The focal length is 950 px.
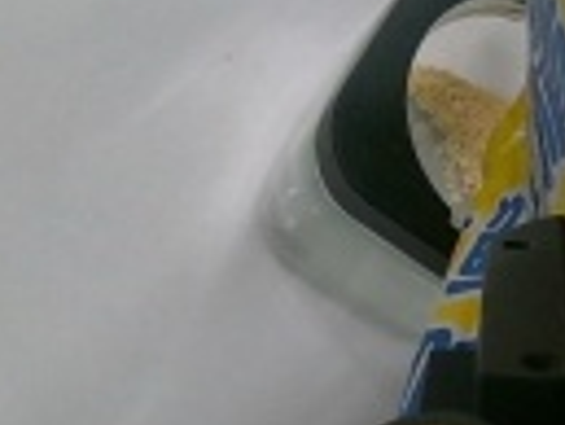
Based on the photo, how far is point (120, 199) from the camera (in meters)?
0.262

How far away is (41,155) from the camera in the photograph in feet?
0.855

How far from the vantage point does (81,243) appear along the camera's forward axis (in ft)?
0.847

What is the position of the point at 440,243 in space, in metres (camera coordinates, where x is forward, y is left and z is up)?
(0.190, -0.032, -0.006)

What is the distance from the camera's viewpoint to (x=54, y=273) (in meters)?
0.255

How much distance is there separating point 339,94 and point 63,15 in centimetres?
10.1

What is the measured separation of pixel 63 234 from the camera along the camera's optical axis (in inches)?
10.15

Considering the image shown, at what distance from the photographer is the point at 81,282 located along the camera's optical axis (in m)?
0.256

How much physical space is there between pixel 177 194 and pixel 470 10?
9.6cm

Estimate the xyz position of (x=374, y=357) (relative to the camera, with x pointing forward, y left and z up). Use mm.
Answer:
(268, -26, -41)

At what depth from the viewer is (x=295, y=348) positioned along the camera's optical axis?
0.865 ft

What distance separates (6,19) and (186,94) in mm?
45

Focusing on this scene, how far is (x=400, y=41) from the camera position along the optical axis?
199mm

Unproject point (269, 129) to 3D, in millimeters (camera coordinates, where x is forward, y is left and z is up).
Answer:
(274, 2, 23)

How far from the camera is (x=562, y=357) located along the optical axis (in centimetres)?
8.0
